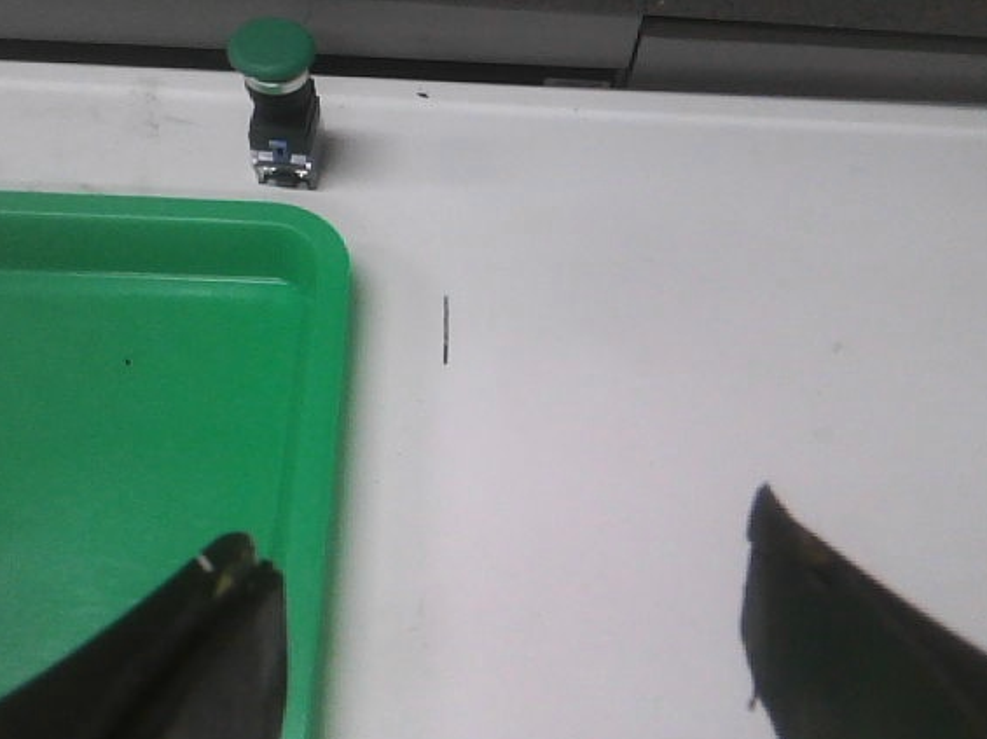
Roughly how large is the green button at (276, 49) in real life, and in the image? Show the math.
Physical size ≈ 3.7 cm
Endpoints: (227, 49), (315, 49)
Size in the image = 315 - 227 = 88 px
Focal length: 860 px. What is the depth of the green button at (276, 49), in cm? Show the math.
Depth = focal length * physical size / size in the image = 860 * 3.7 / 88 = 36.2 cm
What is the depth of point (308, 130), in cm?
41.0
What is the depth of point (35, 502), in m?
0.336
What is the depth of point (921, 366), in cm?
41.0
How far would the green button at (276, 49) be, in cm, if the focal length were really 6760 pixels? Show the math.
Depth = focal length * physical size / size in the image = 6760 * 3.7 / 88 = 284.2 cm
